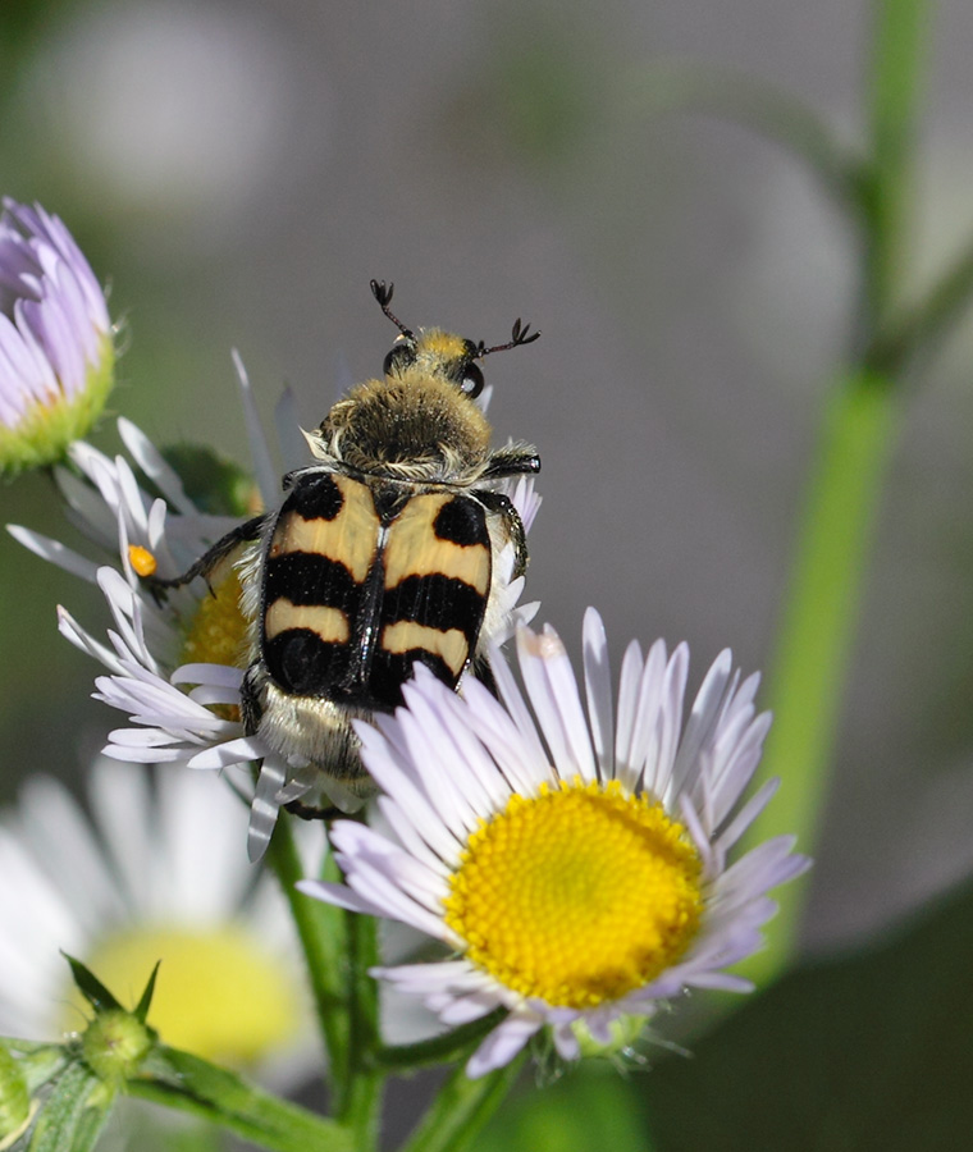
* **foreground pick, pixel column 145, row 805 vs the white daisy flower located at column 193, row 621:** the white daisy flower located at column 193, row 621
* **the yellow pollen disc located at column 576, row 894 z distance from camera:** 5.4 centimeters
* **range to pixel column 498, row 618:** 5.7 centimeters
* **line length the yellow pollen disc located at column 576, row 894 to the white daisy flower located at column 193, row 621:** 1.4 centimeters
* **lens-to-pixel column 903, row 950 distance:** 5.9 centimeters
